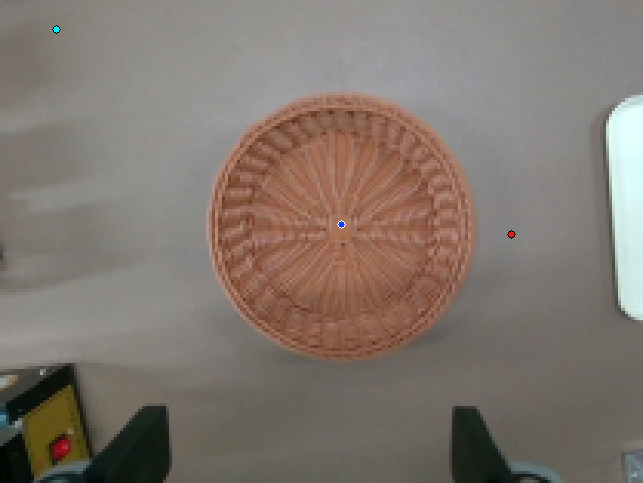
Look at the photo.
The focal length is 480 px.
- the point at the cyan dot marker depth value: 58.4 centimetres
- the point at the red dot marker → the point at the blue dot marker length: 20.8 centimetres
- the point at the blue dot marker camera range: 56.9 centimetres
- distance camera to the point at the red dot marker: 56.9 centimetres
